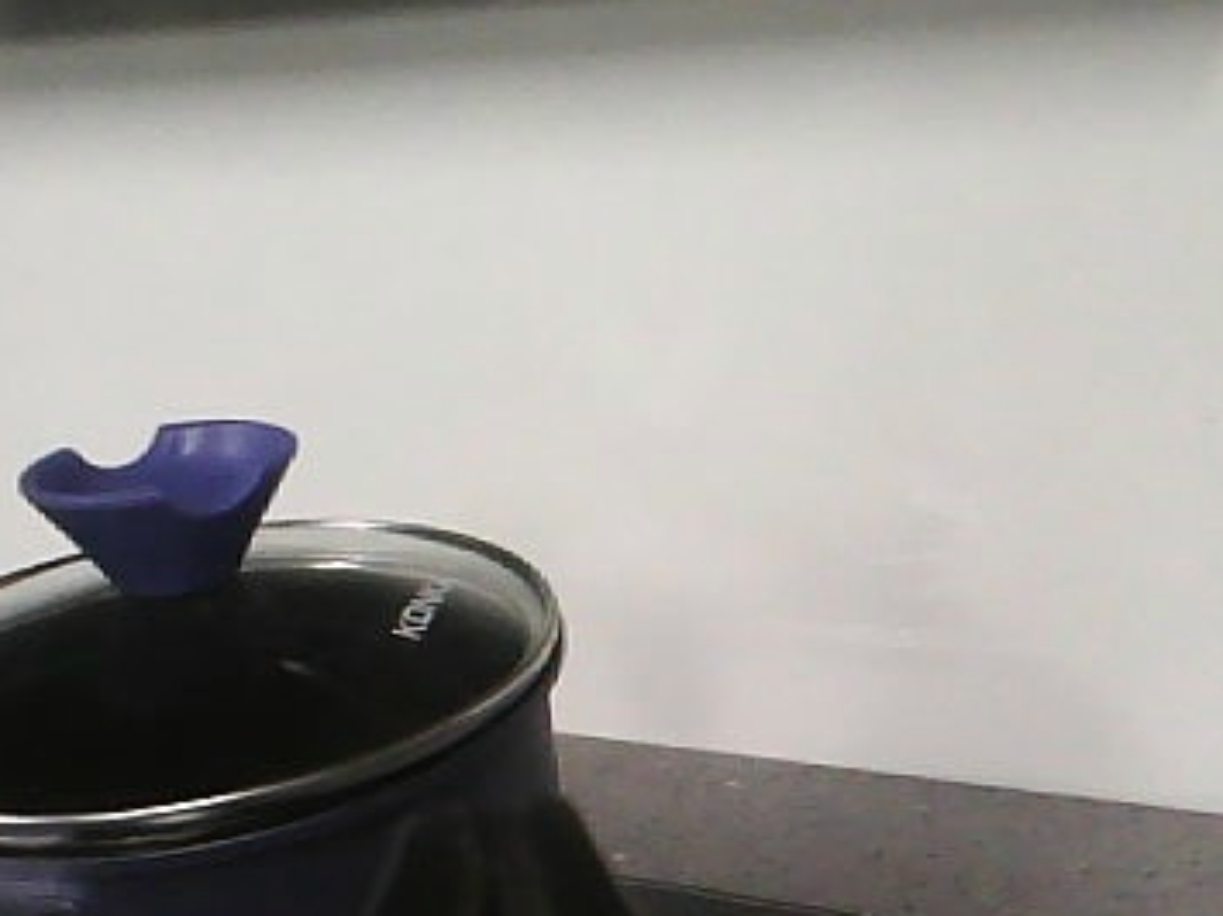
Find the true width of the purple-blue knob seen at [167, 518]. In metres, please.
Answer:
0.049m.
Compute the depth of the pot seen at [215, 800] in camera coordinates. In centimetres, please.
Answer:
30.6cm.
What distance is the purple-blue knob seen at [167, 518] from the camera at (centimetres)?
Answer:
35.6cm.
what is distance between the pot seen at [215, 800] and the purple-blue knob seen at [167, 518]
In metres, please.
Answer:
0.073m.
